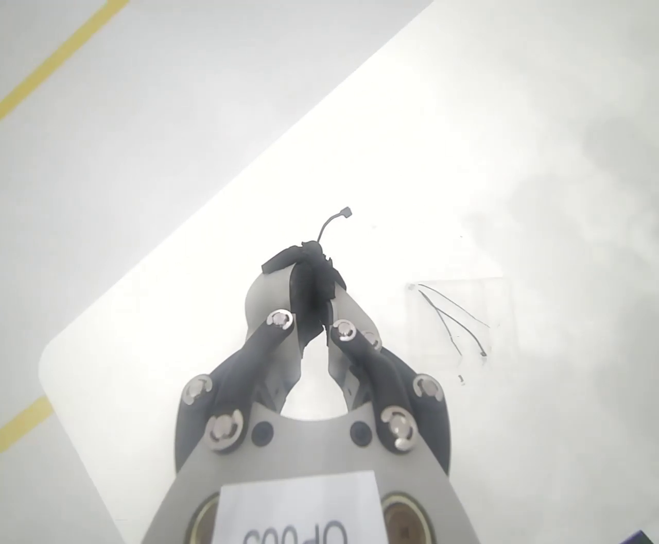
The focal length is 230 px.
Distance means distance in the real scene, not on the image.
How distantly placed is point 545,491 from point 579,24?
1.793ft

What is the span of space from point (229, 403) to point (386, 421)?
0.04 m

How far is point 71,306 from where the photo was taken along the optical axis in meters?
0.44

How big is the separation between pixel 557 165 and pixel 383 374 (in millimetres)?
369

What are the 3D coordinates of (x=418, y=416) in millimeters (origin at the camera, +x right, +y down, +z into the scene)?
(30, 43, 68)

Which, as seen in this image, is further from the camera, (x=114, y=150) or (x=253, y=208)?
(x=114, y=150)

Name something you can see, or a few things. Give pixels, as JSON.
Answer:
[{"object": "zip tie", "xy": [346, 211]}]

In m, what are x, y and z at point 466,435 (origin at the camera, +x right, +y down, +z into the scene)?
(0.171, 0.189, 0.262)

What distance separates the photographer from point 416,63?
1.021 feet

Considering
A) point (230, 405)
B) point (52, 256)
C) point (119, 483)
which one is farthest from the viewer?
point (52, 256)

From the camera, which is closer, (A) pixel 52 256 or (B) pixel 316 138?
(B) pixel 316 138

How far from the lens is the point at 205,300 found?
330 mm

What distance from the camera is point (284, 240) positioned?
0.32m

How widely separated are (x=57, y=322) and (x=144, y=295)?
0.26m

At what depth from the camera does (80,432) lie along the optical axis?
333 mm

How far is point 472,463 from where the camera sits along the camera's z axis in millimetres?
259

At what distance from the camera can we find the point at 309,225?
31.5cm

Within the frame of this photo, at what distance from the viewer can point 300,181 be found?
0.32m
